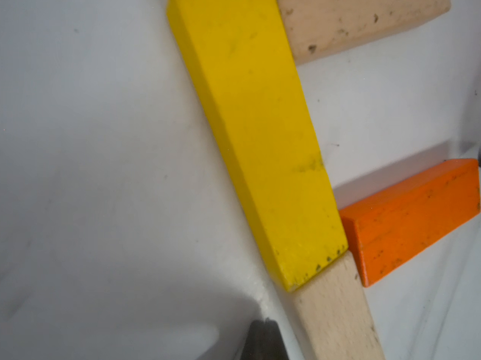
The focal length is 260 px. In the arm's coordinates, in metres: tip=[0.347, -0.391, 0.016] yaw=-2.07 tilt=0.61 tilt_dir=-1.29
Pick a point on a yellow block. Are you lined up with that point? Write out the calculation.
Yellow block: at (223, 13)
Spot straight below the gripper: (261, 333)
Offset right in the picture ~ -0.020 m
Offset up in the picture ~ 0.096 m
Picture right, in the arm's axes = (cos(yaw), sin(yaw)) = (cos(-2.07), sin(-2.07)) = (-0.479, -0.878)
Picture up, in the arm's axes = (-sin(yaw), cos(yaw)) = (0.878, -0.479)
Move = offset right * picture right + offset up * picture up = -0.020 * (-0.479, -0.878) + 0.096 * (0.878, -0.479) = (0.094, -0.028) m
Goal = tip + move = (0.347, -0.391) + (0.094, -0.028) = (0.441, -0.419) m
Length of the move = sqrt(0.094**2 + (-0.028)**2) = 0.098 m
Lined up (within 0.02 m)? 0.098 >= 0.02, so no
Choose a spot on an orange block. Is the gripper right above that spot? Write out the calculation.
Orange block: at (405, 218)
Spot straight below the gripper: (261, 333)
Offset right in the picture ~ 0.060 m
Offset up in the picture ~ 0.040 m
Picture right, in the arm's axes = (cos(yaw), sin(yaw)) = (cos(-2.07), sin(-2.07)) = (-0.479, -0.878)
Picture up, in the arm's axes = (-sin(yaw), cos(yaw)) = (0.878, -0.479)
Move = offset right * picture right + offset up * picture up = 0.060 * (-0.479, -0.878) + 0.040 * (0.878, -0.479) = (0.006, -0.072) m
Goal = tip + move = (0.347, -0.391) + (0.006, -0.072) = (0.353, -0.463) m
Length of the move = sqrt(0.006**2 + (-0.072)**2) = 0.072 m
Lined up (within 0.02 m)? 0.072 >= 0.02, so no
